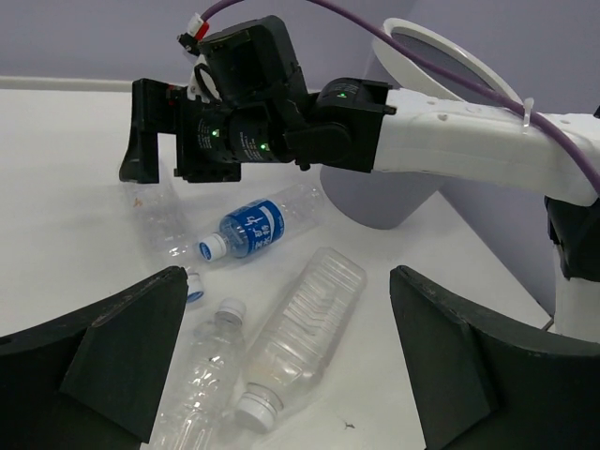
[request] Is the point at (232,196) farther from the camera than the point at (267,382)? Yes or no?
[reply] Yes
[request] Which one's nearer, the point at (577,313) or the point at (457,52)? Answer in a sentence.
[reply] Measured from the camera, the closer of the point at (577,313) and the point at (457,52) is the point at (577,313).
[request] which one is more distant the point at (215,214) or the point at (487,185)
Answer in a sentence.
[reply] Depth comparison of the point at (215,214) and the point at (487,185): the farther is the point at (487,185).
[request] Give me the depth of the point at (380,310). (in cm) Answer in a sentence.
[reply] The point at (380,310) lies at roughly 55.1 centimeters from the camera.
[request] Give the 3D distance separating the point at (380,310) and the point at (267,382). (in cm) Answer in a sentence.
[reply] The real-world distance between the point at (380,310) and the point at (267,382) is approximately 24.7 centimeters.
